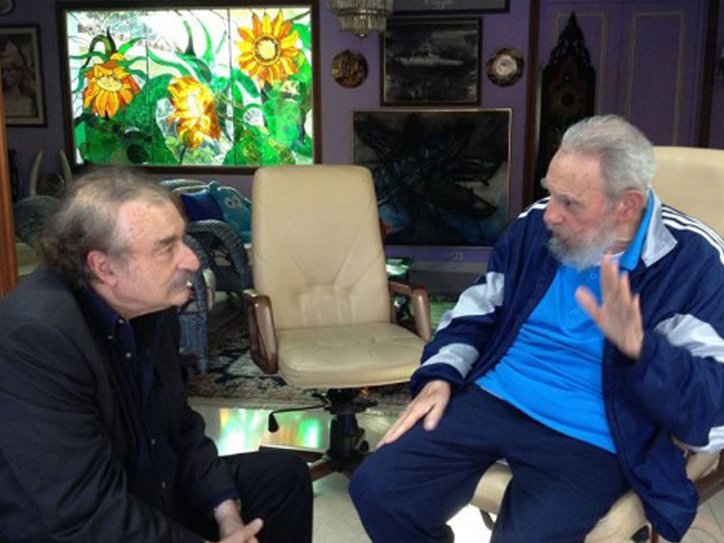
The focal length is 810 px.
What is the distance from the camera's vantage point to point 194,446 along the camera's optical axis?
1.62m

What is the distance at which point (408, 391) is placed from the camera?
144 inches

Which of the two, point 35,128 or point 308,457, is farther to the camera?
point 35,128

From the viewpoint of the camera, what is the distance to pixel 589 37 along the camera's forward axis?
6.22m

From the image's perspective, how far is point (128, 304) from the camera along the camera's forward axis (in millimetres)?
1409

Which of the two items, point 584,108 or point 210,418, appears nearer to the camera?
point 210,418

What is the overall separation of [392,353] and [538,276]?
0.83m

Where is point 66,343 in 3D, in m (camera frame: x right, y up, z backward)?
(-0.45, -0.11, -1.24)

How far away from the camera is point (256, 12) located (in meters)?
6.70

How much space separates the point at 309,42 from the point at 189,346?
354 centimetres

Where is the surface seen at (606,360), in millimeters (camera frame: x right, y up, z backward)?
(483, -176, -1577)

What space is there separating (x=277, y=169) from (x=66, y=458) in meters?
1.81

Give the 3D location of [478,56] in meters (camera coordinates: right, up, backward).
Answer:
(0.92, 1.70, -6.43)

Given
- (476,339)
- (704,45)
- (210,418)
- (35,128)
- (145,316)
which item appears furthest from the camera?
(35,128)

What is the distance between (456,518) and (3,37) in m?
6.36

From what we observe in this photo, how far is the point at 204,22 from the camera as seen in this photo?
6.81 metres

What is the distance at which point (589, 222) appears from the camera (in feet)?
5.47

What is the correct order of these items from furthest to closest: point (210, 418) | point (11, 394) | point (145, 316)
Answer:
point (210, 418)
point (145, 316)
point (11, 394)

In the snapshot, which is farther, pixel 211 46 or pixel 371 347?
pixel 211 46

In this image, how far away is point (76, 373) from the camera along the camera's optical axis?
1248 mm

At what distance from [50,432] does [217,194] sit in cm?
474

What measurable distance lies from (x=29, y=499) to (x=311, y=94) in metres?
5.76

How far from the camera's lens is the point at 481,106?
6482mm
